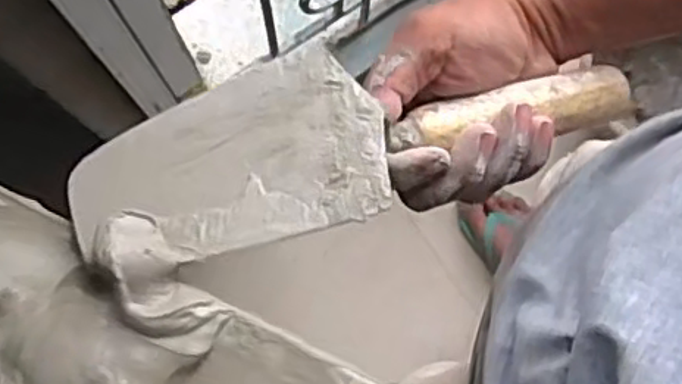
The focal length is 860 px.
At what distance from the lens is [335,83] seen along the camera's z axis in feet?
1.282

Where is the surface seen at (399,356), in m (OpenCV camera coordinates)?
(0.087, 0.246, 1.292)

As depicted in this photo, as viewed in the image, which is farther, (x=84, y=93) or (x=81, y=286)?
(x=84, y=93)

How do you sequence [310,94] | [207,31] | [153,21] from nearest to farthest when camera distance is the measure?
[310,94] < [153,21] < [207,31]

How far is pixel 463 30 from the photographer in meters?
0.415

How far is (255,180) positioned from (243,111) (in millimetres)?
35

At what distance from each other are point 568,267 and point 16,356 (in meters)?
0.242

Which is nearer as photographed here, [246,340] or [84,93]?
[246,340]

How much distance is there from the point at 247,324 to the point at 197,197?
6.0 cm

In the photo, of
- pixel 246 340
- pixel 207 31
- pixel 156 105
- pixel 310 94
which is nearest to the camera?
pixel 246 340

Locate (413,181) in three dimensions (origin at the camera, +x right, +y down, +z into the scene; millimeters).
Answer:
(35, -5, 415)

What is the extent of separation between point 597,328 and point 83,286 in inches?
8.25

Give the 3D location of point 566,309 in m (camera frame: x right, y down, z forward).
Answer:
(0.095, 0.049, 0.362)

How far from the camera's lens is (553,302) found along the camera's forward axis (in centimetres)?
38.7

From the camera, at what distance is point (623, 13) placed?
44.1cm

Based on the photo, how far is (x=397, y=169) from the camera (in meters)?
0.409

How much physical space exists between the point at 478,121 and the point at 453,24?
0.049 meters

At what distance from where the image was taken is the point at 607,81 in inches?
17.92

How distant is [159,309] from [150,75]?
532 millimetres

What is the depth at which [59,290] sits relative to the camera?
0.369 metres

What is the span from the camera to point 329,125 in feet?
1.258

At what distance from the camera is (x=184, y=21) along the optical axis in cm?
133.3

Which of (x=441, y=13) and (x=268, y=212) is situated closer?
(x=268, y=212)
